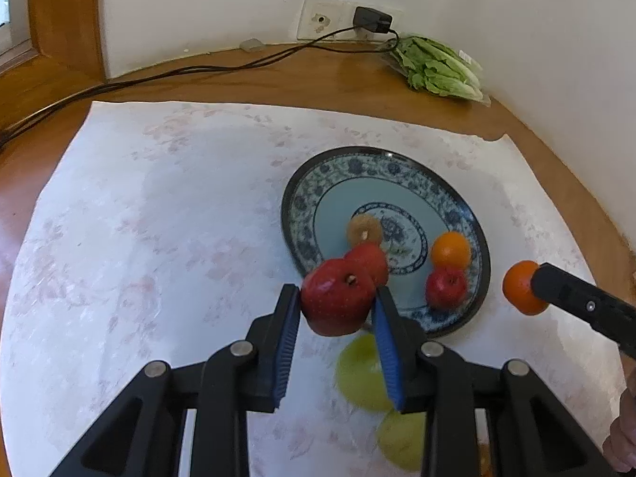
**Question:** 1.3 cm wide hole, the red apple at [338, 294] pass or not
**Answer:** No.

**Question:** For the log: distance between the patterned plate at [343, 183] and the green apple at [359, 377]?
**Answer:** 16.2 cm.

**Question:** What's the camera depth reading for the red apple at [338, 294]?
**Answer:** 10.7 cm.

